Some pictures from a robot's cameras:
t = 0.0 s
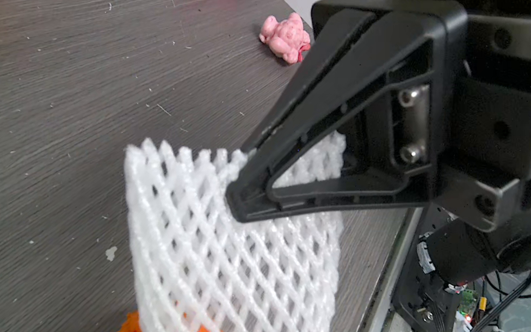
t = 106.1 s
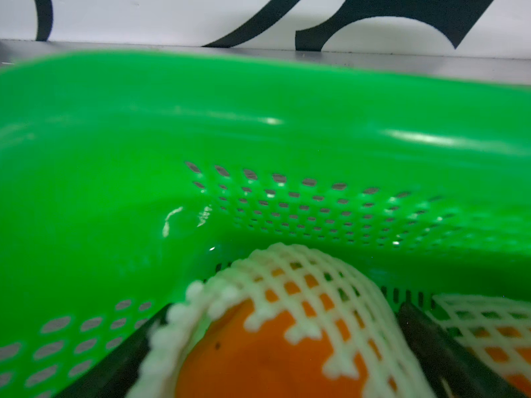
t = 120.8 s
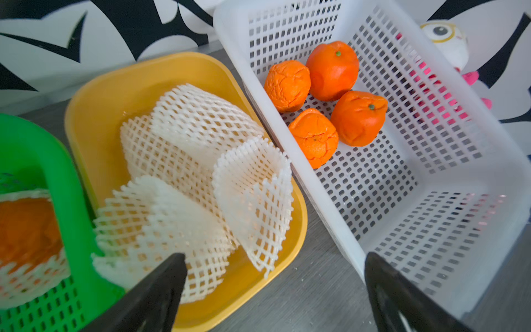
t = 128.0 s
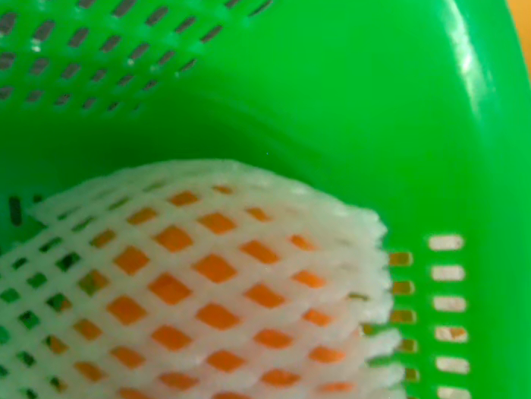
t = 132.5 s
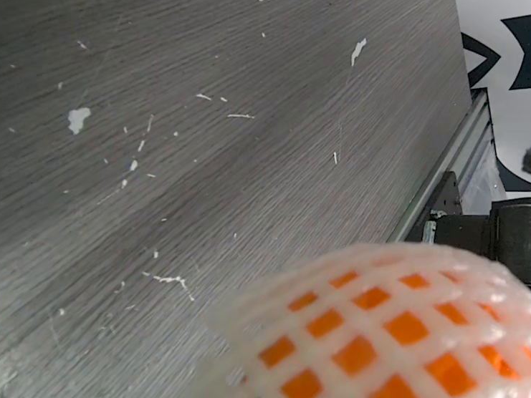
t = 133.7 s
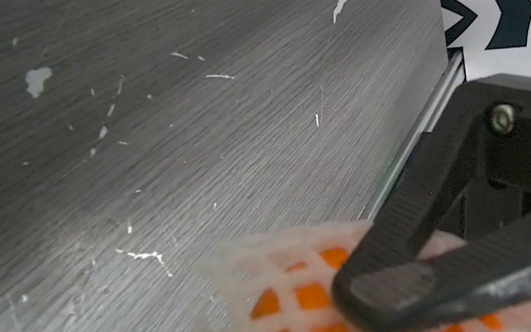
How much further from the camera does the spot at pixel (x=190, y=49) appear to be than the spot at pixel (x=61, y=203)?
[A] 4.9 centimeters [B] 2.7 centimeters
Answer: [A] 4.9 centimeters
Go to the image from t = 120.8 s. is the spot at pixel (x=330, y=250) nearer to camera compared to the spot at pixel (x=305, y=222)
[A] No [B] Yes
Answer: [A] No
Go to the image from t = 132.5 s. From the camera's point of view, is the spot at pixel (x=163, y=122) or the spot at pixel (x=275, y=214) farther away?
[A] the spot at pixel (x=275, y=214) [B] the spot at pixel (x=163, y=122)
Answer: [A] the spot at pixel (x=275, y=214)
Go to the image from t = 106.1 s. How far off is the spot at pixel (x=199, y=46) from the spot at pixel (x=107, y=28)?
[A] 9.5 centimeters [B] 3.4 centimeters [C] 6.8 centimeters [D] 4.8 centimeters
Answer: [C] 6.8 centimeters
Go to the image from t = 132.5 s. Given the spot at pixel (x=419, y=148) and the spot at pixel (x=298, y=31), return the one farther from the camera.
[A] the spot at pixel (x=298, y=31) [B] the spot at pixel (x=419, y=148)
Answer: [B] the spot at pixel (x=419, y=148)
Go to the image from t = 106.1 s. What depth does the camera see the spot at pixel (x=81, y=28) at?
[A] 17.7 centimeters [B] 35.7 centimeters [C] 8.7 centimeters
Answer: [A] 17.7 centimeters
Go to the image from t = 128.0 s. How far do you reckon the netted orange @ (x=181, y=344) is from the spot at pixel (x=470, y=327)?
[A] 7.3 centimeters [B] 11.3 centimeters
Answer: [A] 7.3 centimeters
